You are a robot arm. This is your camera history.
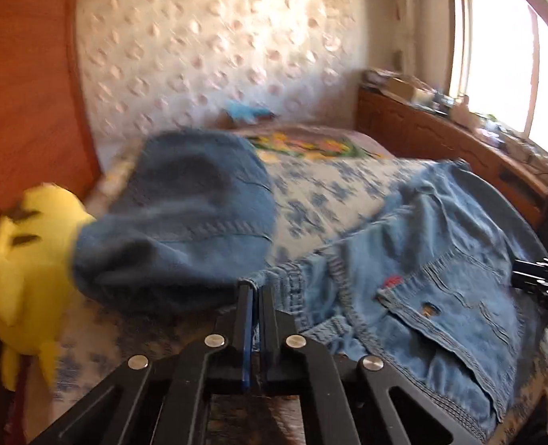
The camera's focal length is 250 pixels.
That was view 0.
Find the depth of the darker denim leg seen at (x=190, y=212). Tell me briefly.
The darker denim leg seen at (x=190, y=212) sits about 184 mm away.

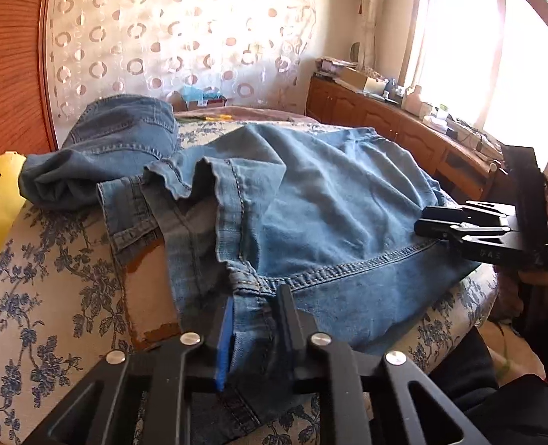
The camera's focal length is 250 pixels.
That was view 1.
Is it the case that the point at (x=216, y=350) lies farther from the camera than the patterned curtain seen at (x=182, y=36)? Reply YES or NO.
NO.

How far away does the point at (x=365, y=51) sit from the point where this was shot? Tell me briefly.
1682 mm, roughly.

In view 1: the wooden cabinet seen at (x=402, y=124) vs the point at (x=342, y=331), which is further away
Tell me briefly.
It would be the wooden cabinet seen at (x=402, y=124).

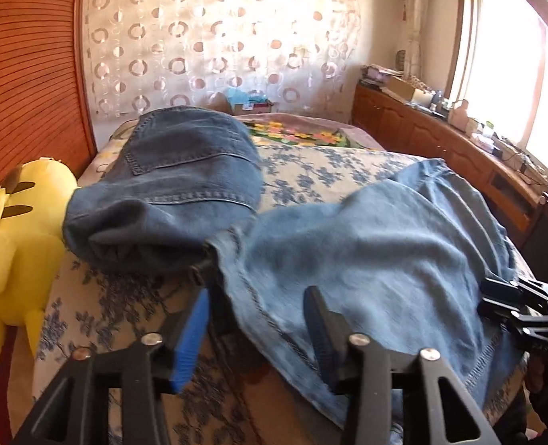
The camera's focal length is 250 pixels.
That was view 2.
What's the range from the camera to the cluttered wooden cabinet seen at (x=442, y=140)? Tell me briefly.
About 1271 mm.

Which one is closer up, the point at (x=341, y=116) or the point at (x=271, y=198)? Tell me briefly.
The point at (x=271, y=198).

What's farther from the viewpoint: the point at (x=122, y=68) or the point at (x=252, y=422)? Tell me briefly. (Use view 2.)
The point at (x=122, y=68) is further.

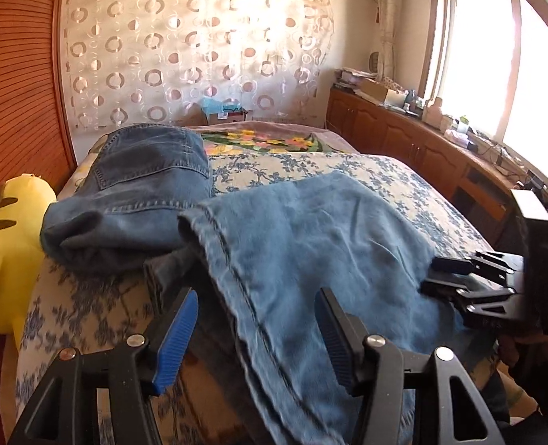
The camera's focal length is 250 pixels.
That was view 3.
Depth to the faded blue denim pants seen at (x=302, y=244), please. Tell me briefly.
About 206 mm from the camera.

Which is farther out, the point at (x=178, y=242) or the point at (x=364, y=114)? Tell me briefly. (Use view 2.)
The point at (x=364, y=114) is the farther one.

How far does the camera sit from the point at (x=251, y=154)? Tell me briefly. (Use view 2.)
The camera is 262 mm from the point at (x=251, y=154).

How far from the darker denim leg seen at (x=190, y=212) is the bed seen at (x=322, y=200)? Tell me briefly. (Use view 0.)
Around 178 mm.

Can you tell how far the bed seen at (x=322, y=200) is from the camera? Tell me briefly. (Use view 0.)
I'd say 308 mm.

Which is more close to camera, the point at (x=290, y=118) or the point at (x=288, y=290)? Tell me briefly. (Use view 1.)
It looks like the point at (x=288, y=290) is nearer.

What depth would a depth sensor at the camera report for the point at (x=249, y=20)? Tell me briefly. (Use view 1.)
Looks like 1515 mm.

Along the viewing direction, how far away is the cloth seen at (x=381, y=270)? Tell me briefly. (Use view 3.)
The camera is 205 mm from the cloth seen at (x=381, y=270).

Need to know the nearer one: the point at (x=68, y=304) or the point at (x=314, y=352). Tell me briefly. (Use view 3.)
The nearer one is the point at (x=314, y=352).

